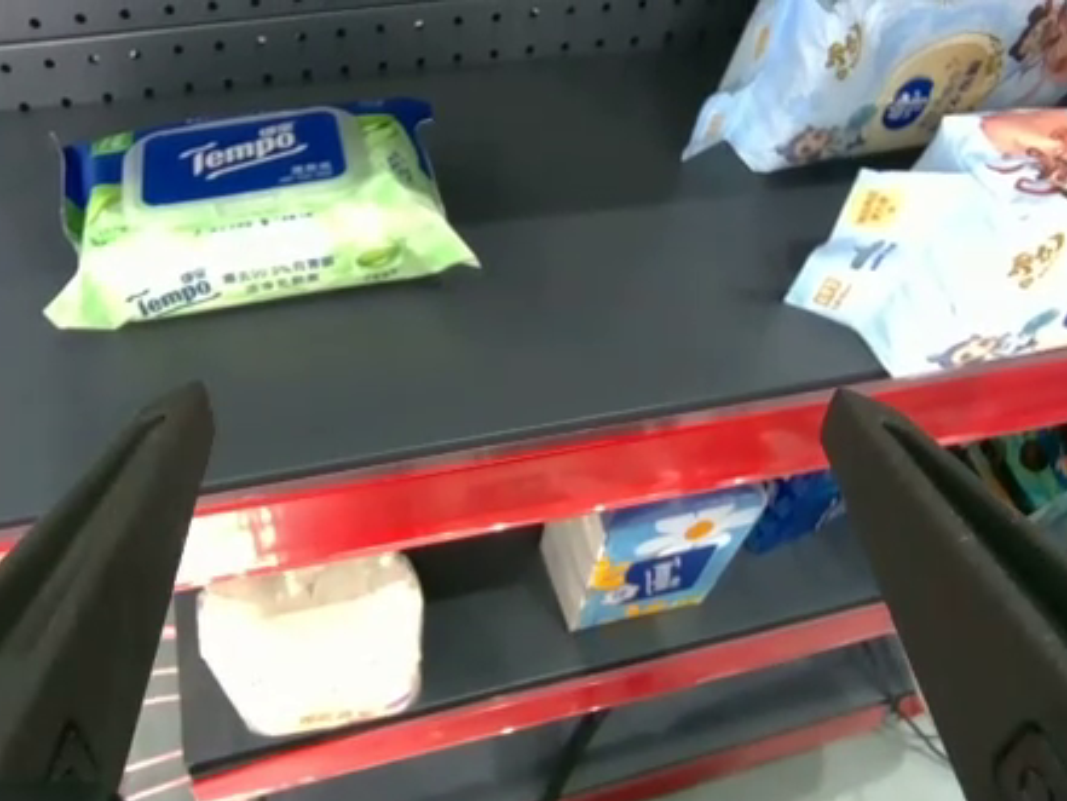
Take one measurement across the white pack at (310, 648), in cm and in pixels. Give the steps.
Real span ≈ 16.0 cm
Endpoints: (206, 665), (421, 631)
Span in pixels = √((421 - 206)² + (665 - 631)²) = 218 px
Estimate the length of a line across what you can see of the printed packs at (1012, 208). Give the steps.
Real span ≈ 11.4 cm
Endpoints: (1001, 114), (1031, 351)
Span in pixels = √((1031 - 1001)² + (351 - 114)²) = 239 px
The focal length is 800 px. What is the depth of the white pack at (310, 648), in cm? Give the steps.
Distance from the camera = focal length × real span / span in pixels = 800 × 16.0 / 218 = 58.7 cm
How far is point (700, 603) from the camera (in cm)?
77.8
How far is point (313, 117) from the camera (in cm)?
40.6
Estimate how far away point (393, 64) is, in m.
0.521
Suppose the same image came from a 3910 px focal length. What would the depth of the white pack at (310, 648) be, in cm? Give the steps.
Distance from the camera = focal length × real span / span in pixels = 3910 × 16.0 / 218 = 287.0 cm
